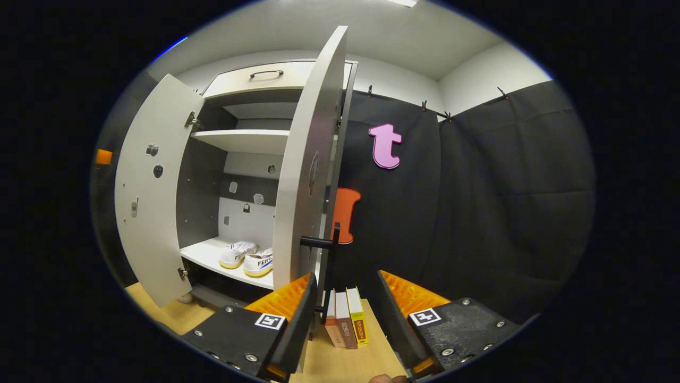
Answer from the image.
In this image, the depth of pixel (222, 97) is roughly 39 centimetres.
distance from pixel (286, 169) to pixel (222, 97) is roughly 60 centimetres
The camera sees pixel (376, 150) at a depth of 86 centimetres.
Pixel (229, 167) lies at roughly 66 centimetres from the camera.
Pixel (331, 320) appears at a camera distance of 33 centimetres.
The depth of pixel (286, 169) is 11 centimetres.
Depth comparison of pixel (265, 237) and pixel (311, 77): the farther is pixel (265, 237).
